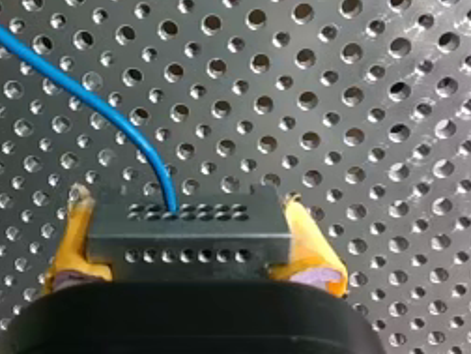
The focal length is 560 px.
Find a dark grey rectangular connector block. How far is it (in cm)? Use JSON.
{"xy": [215, 242], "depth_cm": 10.8}
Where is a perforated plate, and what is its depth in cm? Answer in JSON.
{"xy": [326, 45], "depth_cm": 25.1}
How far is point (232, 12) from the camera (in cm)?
25.0
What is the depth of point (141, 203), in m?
0.119
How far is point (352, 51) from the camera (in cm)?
25.6
